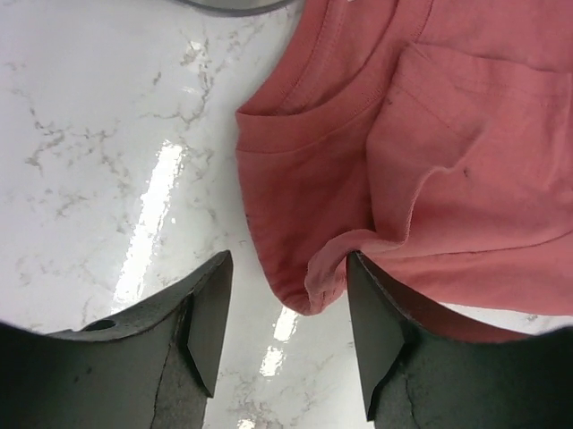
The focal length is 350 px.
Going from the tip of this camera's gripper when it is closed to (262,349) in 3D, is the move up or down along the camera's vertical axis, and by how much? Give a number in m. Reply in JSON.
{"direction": "down", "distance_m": 0.068}

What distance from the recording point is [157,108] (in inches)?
7.44

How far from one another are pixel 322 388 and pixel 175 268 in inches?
5.07

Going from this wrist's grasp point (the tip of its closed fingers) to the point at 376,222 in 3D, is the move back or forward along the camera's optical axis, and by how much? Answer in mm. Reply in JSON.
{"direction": "forward", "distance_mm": 43}

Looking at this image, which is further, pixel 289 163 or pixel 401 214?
pixel 289 163

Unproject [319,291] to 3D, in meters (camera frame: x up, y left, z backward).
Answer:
(-0.039, -0.014, -0.181)

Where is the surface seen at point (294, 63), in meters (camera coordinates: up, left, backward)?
(0.086, -0.001, -0.196)

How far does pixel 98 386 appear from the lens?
0.054 metres

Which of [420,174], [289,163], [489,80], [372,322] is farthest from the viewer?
[489,80]

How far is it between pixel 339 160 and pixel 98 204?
0.451ft

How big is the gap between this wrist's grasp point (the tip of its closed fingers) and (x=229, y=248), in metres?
0.070

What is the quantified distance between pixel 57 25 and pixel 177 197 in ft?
0.338

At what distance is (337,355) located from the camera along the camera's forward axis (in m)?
0.236

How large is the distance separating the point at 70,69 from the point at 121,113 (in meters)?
0.032

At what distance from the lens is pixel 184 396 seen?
8.5cm

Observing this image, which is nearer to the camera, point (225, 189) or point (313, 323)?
point (225, 189)

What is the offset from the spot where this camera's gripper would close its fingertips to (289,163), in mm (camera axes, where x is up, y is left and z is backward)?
(49, -1, -51)

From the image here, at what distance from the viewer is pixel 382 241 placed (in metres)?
0.176

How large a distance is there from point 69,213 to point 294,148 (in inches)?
5.05

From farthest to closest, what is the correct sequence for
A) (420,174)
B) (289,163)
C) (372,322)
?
1. (289,163)
2. (420,174)
3. (372,322)

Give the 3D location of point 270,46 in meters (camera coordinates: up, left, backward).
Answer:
(0.095, 0.012, -0.195)

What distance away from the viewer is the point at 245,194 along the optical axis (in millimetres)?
202

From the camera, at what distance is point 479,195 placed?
0.224 meters

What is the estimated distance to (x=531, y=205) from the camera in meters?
0.233

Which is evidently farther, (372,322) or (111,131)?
(111,131)

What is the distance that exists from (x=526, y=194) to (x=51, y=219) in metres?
0.292

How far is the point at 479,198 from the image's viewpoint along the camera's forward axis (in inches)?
8.80
